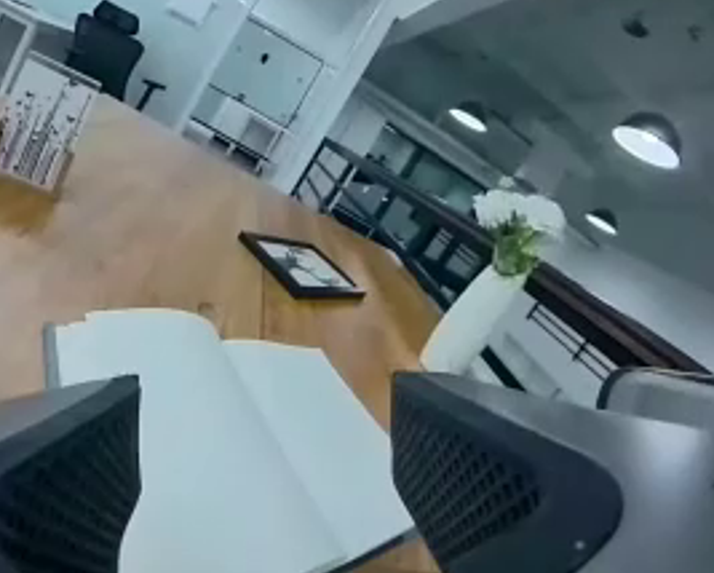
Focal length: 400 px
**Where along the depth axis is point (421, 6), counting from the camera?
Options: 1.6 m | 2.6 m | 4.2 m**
2.6 m

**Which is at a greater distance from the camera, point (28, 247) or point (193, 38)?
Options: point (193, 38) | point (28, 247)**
point (193, 38)

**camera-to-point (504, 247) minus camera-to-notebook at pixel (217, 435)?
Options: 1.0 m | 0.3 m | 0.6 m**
0.3 m

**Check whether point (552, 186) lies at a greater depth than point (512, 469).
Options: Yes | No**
Yes

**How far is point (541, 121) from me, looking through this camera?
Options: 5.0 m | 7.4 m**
5.0 m

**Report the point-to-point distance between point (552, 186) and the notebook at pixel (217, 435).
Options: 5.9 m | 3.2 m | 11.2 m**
5.9 m

